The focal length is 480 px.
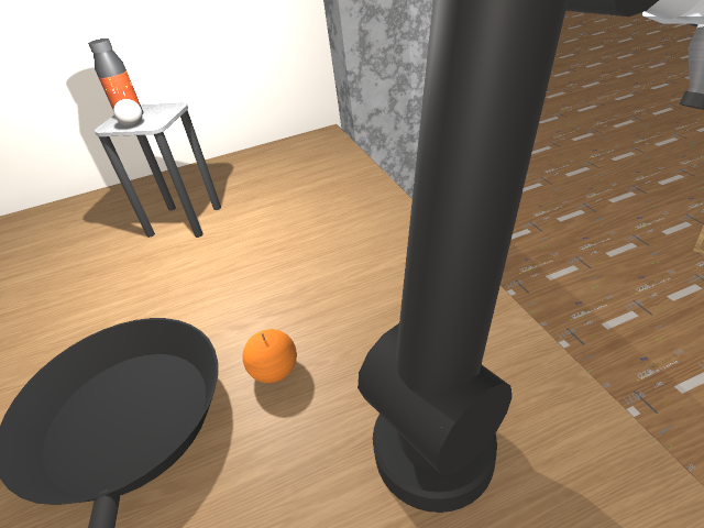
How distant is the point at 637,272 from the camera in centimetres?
152.1

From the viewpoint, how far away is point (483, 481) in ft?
1.399

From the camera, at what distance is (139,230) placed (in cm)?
88.7

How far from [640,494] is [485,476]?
0.465ft

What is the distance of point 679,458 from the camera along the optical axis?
105.9 cm

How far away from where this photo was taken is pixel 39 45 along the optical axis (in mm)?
863

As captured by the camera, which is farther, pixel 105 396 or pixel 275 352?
pixel 105 396

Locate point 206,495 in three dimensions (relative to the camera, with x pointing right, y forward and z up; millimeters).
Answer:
(-146, 477, -232)

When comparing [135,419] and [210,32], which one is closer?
[135,419]

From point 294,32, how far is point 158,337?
71.3cm

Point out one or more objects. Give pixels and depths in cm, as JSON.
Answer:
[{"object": "pan", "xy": [108, 415], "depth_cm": 56.3}, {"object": "bottle", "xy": [112, 73], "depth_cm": 71.3}, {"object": "ball", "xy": [128, 112], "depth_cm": 70.7}]

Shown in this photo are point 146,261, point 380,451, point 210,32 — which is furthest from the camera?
point 210,32

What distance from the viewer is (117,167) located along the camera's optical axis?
2.544 feet

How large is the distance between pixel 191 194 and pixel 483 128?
819 millimetres

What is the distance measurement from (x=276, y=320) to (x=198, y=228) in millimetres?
280

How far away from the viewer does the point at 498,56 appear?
0.784 feet

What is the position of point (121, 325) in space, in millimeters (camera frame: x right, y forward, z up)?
(-302, 623, -80)

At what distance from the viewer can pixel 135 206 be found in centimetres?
82.2
